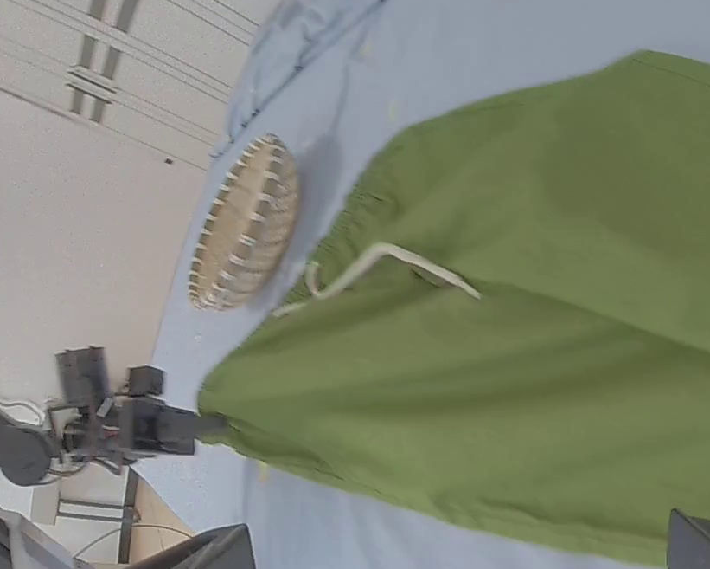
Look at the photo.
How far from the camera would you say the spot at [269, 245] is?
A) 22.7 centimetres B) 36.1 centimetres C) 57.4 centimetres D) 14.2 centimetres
C
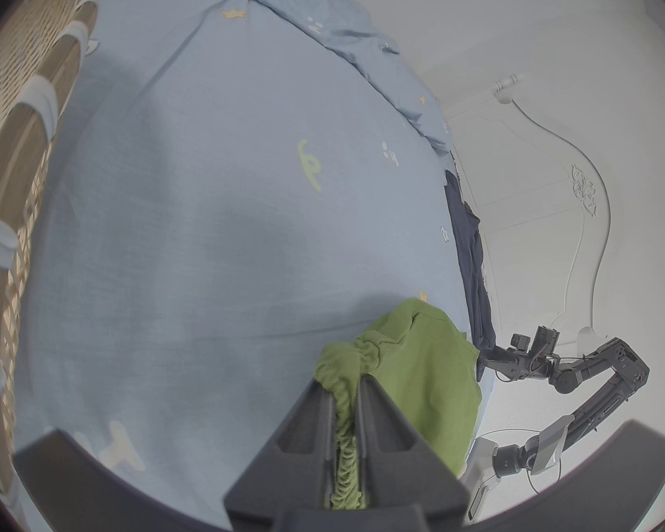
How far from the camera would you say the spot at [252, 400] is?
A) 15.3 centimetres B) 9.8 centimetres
B
